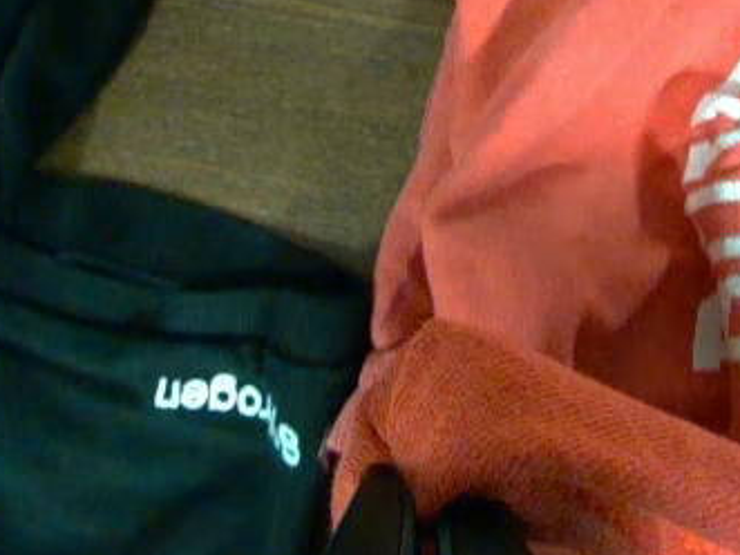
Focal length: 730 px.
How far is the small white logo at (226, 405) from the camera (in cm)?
18.6
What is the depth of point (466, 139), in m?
0.152
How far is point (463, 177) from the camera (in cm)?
14.8
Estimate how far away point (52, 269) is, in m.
0.191
